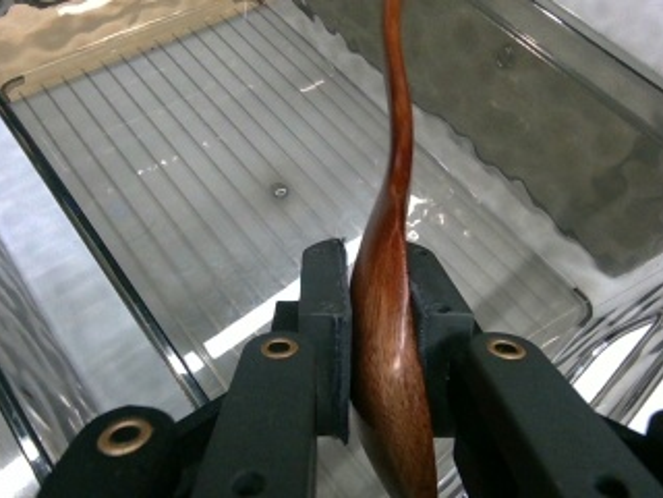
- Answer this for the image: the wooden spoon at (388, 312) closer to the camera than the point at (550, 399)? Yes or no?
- no
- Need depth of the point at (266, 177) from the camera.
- approximately 20.7 centimeters
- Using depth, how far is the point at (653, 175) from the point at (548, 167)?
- approximately 4.0 centimeters
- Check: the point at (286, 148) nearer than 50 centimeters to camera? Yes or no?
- yes
